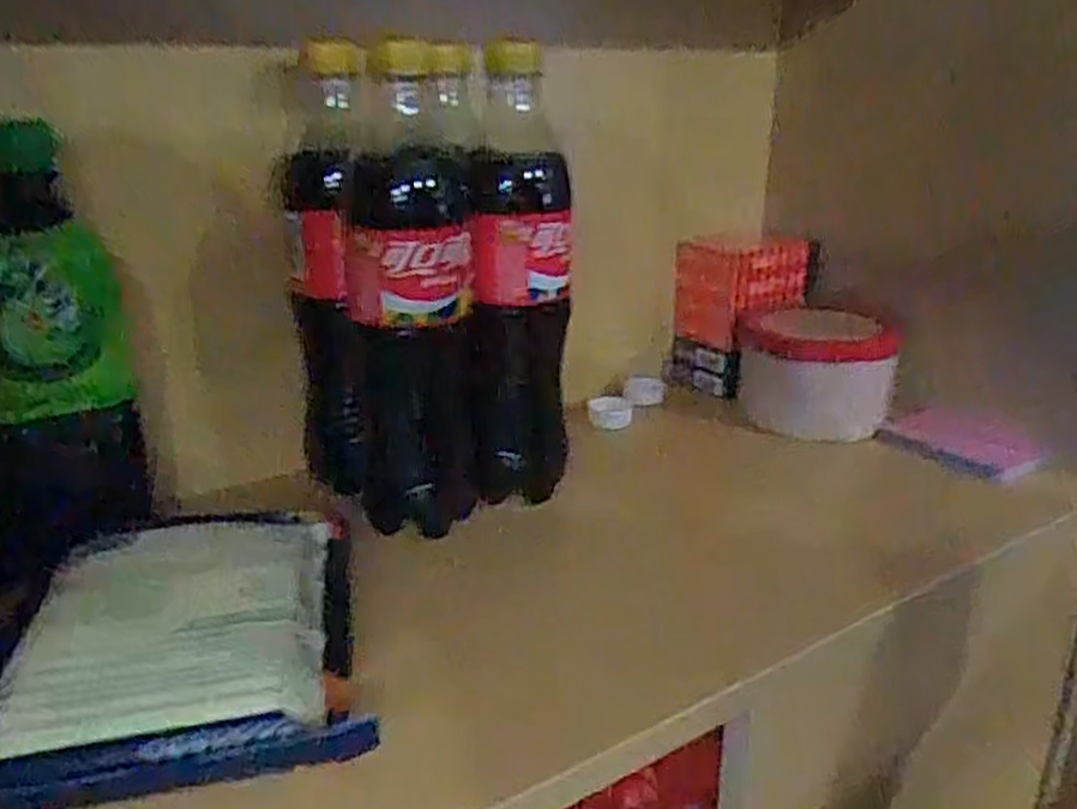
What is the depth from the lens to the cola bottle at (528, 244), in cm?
47.9
